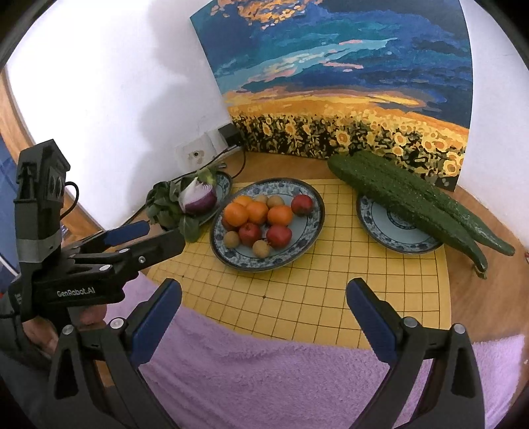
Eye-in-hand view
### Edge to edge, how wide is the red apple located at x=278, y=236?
approximately 3.1 cm

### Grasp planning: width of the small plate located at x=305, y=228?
approximately 17.3 cm

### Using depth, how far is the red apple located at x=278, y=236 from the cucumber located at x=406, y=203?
approximately 16.6 cm

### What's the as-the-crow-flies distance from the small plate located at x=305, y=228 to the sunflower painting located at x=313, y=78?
approximately 24.2 cm

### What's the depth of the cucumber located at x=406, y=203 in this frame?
approximately 19.8 cm

